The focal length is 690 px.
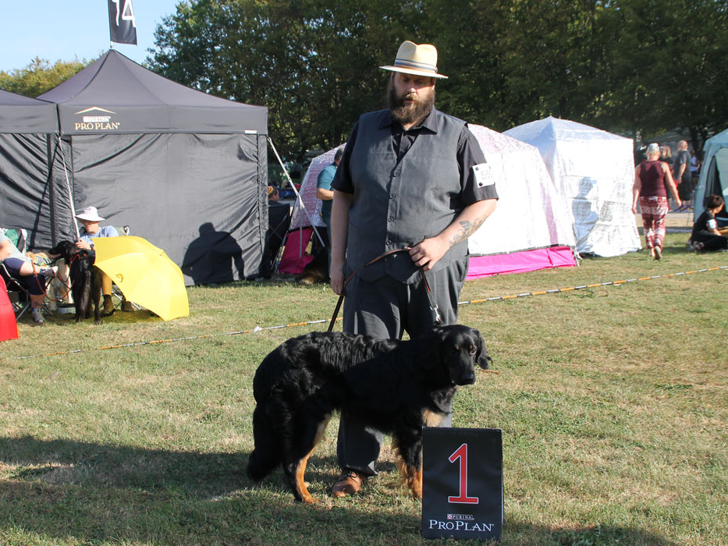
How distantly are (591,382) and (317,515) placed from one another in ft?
8.95

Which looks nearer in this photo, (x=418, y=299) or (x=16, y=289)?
(x=418, y=299)

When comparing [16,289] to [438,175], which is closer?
[438,175]

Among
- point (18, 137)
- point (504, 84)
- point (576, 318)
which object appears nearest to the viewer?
point (576, 318)

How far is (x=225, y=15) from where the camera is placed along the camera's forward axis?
39.5m

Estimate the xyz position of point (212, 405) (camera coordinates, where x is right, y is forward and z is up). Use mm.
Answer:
(-1029, 4613, -898)

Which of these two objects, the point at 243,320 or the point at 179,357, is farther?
the point at 243,320

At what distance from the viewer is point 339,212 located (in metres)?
3.50

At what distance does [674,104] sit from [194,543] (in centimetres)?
2521

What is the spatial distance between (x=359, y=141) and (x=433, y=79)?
0.45 meters

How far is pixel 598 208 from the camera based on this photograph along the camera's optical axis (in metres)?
12.7

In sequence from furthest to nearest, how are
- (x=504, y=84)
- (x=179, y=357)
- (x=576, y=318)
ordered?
(x=504, y=84) > (x=576, y=318) > (x=179, y=357)

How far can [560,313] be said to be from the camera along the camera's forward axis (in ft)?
24.4

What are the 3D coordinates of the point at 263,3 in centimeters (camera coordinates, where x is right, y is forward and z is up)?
(-533, 3607, 1427)

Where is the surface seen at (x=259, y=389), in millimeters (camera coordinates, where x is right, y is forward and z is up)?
(-499, 3251, -557)

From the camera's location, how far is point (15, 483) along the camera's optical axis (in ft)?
11.2

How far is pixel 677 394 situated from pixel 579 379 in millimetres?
667

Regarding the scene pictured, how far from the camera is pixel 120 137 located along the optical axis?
9.56 meters

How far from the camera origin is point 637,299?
8256 mm

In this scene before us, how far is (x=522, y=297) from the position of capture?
8.51 metres

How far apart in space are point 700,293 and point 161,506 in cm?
734

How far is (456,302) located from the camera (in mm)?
3469

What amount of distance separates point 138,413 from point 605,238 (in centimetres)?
1036
